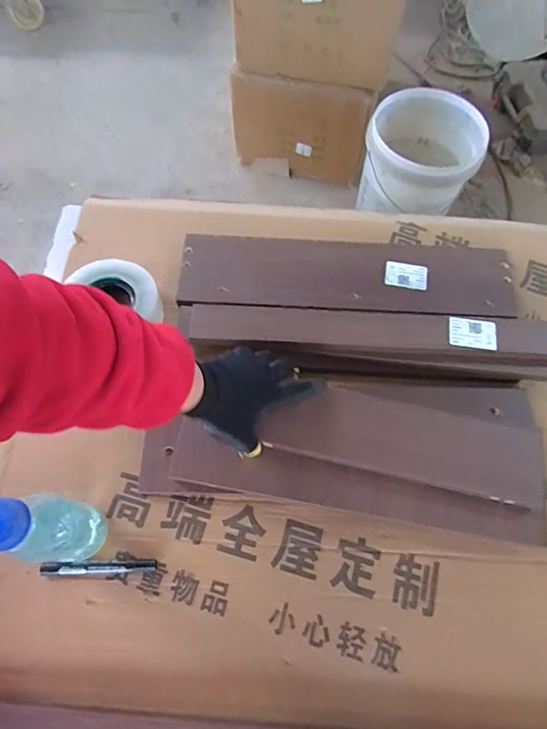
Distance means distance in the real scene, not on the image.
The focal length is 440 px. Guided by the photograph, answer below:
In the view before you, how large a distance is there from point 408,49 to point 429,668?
219.8 centimetres

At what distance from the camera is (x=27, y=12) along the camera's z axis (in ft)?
6.18

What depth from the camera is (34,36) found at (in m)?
1.97

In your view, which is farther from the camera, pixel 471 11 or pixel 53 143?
pixel 471 11

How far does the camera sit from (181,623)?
0.48 m

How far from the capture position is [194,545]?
20.33 inches

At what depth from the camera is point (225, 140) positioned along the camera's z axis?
1603 mm

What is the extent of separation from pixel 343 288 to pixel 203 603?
1.452 ft

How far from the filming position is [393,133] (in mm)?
1357

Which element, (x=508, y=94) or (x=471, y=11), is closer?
(x=508, y=94)

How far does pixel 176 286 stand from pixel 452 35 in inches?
82.85

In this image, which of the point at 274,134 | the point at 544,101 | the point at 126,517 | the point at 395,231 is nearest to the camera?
the point at 126,517

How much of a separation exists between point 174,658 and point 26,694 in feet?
0.50

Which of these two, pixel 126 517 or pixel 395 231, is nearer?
pixel 126 517

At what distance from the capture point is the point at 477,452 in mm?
521

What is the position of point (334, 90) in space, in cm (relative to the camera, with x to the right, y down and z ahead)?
(18.1, -81.3, 132.5)

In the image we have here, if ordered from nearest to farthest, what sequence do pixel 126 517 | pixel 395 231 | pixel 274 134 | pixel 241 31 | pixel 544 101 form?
pixel 126 517 → pixel 395 231 → pixel 241 31 → pixel 274 134 → pixel 544 101

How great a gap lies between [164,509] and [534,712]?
17.84 inches

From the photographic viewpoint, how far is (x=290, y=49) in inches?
49.32

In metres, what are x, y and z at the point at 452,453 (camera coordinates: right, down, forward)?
(0.212, 0.105, 0.523)

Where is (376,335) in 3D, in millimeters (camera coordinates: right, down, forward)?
(133, -38, 572)

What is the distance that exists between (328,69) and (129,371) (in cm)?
130.7

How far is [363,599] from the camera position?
1.641 feet
